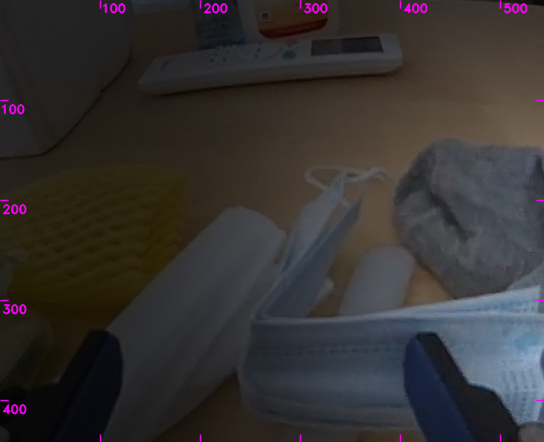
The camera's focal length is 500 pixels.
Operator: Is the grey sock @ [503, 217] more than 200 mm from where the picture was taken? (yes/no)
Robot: No
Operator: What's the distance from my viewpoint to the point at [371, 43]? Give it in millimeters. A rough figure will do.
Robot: Around 330 mm
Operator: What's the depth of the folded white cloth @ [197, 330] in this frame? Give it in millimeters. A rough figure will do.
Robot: Around 154 mm
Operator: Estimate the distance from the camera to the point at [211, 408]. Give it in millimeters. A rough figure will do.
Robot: Around 162 mm
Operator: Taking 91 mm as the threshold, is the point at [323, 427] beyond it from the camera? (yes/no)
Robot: Yes
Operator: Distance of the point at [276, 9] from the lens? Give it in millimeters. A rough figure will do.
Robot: Around 353 mm
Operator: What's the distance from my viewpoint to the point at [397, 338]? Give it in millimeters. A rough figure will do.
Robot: Around 118 mm
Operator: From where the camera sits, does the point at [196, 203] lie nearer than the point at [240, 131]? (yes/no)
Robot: Yes
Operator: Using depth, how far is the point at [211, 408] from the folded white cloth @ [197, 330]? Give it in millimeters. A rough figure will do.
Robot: Around 32 mm
